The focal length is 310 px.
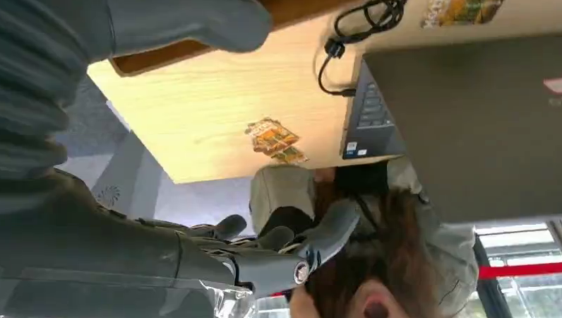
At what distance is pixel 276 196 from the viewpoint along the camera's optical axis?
577 mm

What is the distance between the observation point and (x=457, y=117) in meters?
0.30

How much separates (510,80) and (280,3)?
278mm

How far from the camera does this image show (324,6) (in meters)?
0.19

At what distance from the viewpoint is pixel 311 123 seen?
0.53 m

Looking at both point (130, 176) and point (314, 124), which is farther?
point (130, 176)

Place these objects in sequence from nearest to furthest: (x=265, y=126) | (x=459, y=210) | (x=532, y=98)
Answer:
1. (x=459, y=210)
2. (x=532, y=98)
3. (x=265, y=126)

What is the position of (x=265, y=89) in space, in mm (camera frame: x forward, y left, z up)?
(444, 22, 101)

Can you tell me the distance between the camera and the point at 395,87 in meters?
0.34

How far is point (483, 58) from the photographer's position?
14.54 inches

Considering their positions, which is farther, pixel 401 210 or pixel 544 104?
pixel 401 210

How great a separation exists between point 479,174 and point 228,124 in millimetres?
364

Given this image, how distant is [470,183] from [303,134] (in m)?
0.33

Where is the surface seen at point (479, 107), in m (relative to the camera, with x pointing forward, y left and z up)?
(0.306, -0.199, 0.052)

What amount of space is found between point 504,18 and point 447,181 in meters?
0.27

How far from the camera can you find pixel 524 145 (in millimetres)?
264

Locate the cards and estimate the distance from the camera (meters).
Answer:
(277, 139), 0.556 meters

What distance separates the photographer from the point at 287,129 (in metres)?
0.53
